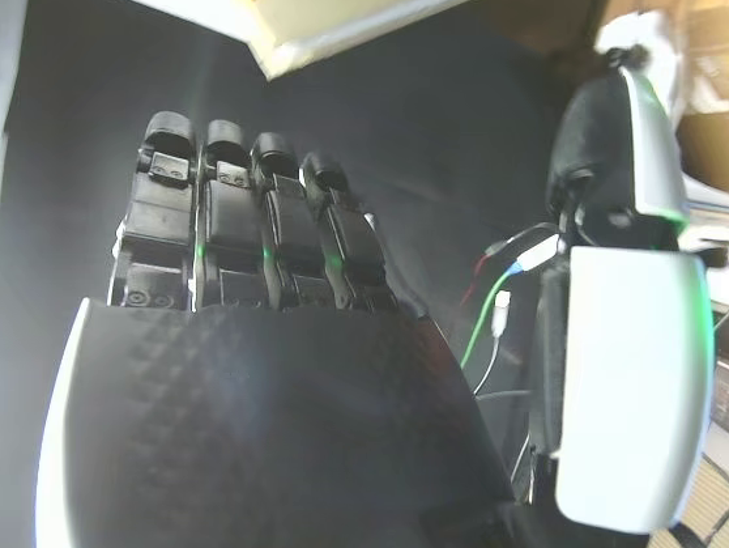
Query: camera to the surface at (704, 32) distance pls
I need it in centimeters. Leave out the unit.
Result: 51.7
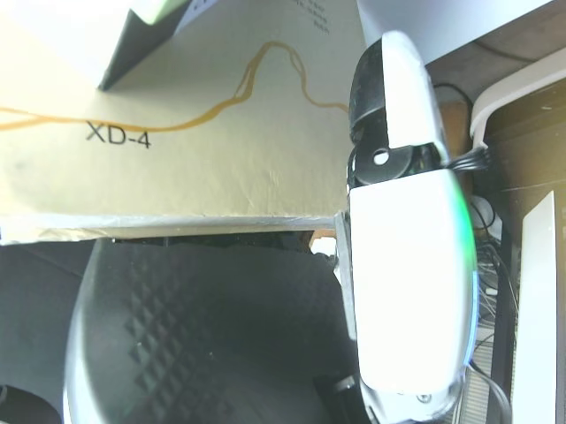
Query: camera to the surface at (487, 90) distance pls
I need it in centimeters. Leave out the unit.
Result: 73.1
